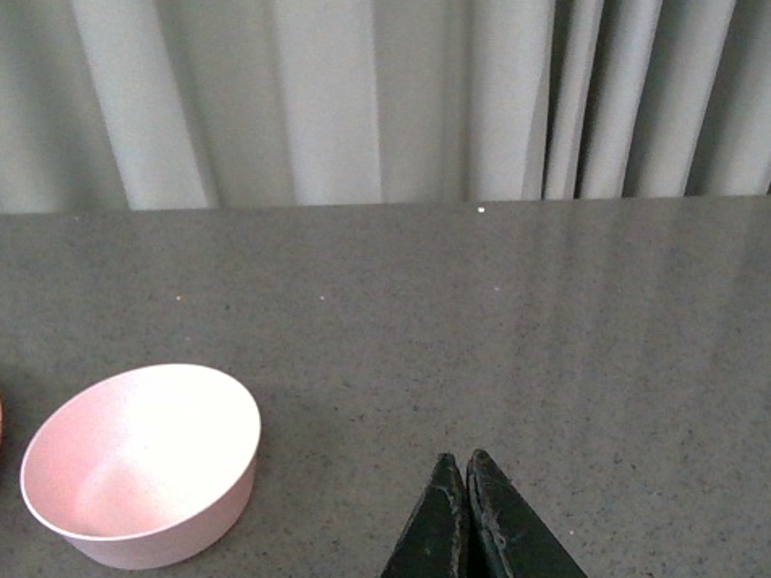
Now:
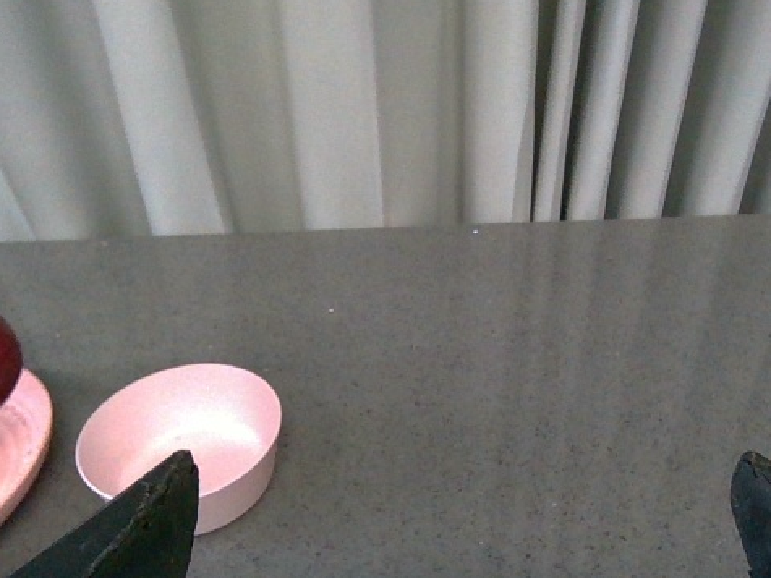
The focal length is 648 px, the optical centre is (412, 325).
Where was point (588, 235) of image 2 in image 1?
[605, 215]
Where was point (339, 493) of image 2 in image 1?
[326, 515]
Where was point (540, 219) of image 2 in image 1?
[552, 196]
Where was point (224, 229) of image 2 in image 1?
[207, 203]
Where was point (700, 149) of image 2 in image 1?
[730, 123]
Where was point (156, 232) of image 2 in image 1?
[133, 206]
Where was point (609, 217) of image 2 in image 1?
[628, 195]
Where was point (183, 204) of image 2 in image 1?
[163, 178]
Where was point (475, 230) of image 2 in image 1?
[481, 208]
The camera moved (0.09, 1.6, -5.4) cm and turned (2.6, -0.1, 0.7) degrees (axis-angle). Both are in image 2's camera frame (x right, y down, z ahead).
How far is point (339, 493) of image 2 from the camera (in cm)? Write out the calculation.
In image 1: (326, 515)
Lens distortion: small
With the camera's turn undone = (326, 515) rotated by (-2.6, 0.1, -0.7) degrees = (328, 548)
Parallax in y = 548 - 493 = 55 px
Pixels from centre = 548 - 325 = 223 px
Depth = (focal length × move down - pixels from centre × move ahead) / parallax = (648 × 1.6 - 223 × (-5.4)) / 55 = (1036.8 - (-1204.2)) / 55 = 2241 / 55 = 40.7 cm
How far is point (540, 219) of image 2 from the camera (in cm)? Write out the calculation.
In image 1: (552, 196)
Lens distortion: small
With the camera's turn undone = (552, 196) rotated by (-2.6, 0.1, -0.7) degrees = (551, 225)
Parallax in x = 551 - 540 = 11 px
Pixels from centre = 551 - 412 = 139 px
Depth = (focal length × move right - pixels from centre × move ahead) / parallax = (648 × 0.09 - 139 × (-5.4)) / 11 = (58.32 - (-750.6)) / 11 = 808.92 / 11 = 73.5 cm
